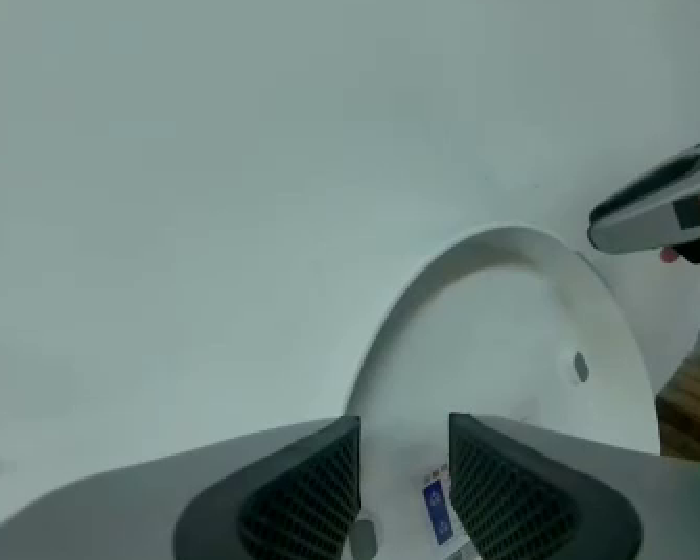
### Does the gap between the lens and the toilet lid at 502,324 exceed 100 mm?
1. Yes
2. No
1.

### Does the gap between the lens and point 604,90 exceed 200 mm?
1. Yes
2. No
1.

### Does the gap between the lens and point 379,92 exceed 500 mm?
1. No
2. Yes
1.

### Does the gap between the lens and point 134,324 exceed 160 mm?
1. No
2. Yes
2.

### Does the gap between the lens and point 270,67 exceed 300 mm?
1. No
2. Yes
1.

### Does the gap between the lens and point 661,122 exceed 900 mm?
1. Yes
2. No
2.

